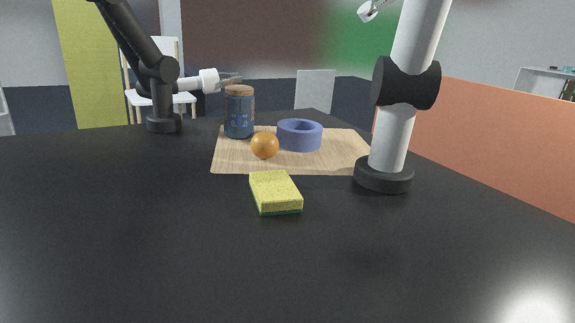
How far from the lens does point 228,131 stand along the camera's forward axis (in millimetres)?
769

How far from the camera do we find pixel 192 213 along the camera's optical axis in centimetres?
48.4

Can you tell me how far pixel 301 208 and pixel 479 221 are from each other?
0.975 feet

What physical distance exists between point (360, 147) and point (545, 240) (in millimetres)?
403

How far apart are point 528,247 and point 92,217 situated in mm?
641

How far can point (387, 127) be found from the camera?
559 millimetres

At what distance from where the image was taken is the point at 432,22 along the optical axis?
1.517 feet

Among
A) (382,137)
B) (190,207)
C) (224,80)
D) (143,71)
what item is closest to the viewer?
(190,207)

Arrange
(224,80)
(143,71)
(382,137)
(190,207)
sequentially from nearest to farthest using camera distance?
(190,207), (382,137), (143,71), (224,80)

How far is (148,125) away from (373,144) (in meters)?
0.53

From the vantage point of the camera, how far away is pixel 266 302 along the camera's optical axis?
1.132 ft

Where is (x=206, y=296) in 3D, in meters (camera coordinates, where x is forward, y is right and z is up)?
(0.346, -0.088, -0.147)

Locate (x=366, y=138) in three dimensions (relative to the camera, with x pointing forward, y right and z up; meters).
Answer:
(0.864, 0.216, 0.064)

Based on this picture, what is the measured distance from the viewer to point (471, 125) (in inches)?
39.12

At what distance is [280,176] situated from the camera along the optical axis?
1.839 feet

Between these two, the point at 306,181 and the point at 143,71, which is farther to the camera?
the point at 143,71

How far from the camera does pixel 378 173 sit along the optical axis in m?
0.58

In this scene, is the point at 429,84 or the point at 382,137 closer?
the point at 429,84

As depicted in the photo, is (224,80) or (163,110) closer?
(163,110)

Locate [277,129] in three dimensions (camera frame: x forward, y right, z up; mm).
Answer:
(754, -24, 77)

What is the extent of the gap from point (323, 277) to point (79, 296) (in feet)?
0.88

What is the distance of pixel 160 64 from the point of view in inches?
27.79

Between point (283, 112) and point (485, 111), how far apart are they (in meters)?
0.61
